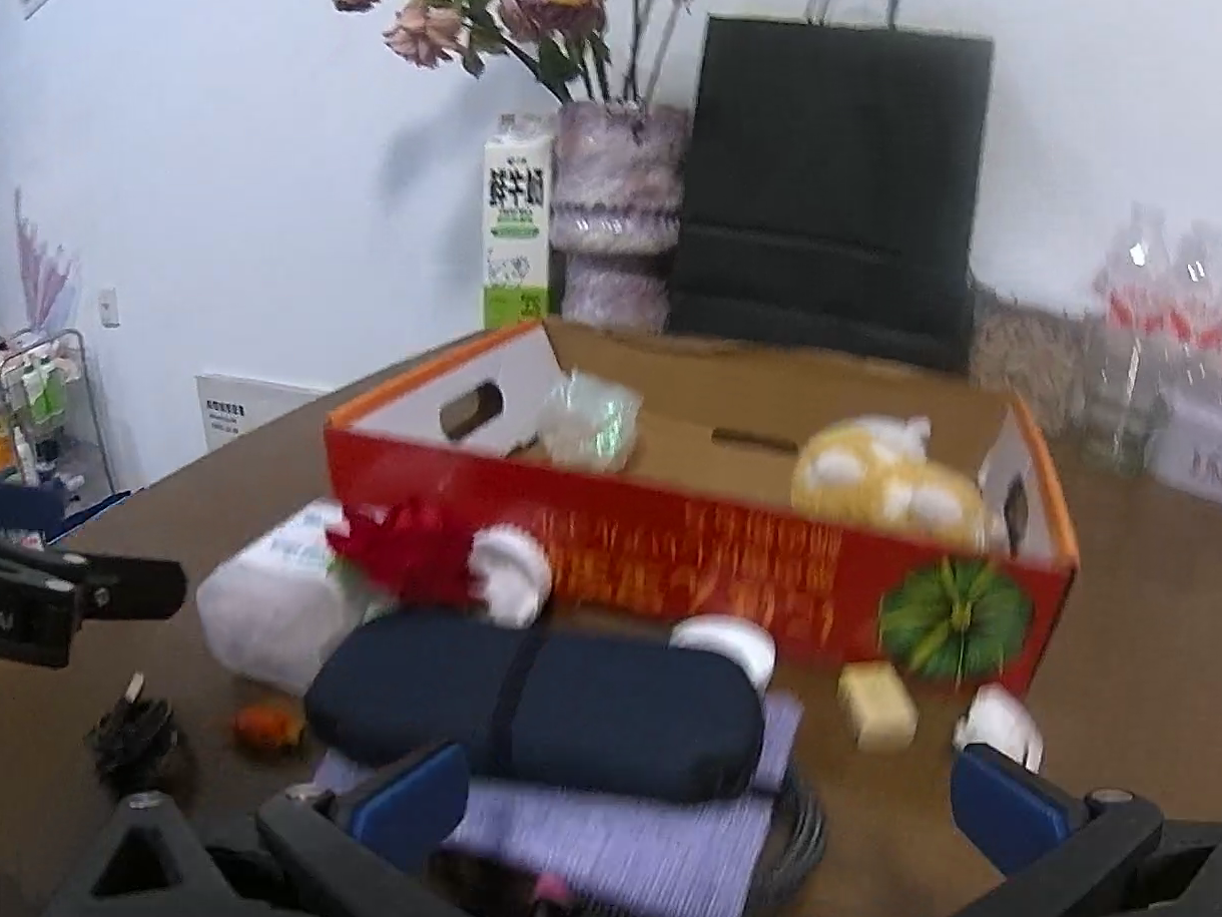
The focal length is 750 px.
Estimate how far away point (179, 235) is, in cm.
97.1
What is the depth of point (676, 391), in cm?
49.2
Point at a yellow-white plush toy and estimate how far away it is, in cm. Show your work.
Position in the image: (885, 476)
Edges: (800, 454), (980, 490)
Span in the image = sqrt((980 - 800)**2 + (490 - 454)**2) = 184 px
Actual span ~ 8.9 cm
Depth = focal length * actual span / span in the image = 750 * 8.9 / 184 = 36.3 cm
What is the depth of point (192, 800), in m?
0.205
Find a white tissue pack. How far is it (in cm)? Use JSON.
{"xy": [274, 589], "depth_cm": 24.8}
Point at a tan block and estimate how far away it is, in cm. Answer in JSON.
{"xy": [873, 703], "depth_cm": 26.6}
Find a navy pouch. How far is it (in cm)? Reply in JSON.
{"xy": [542, 711], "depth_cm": 20.1}
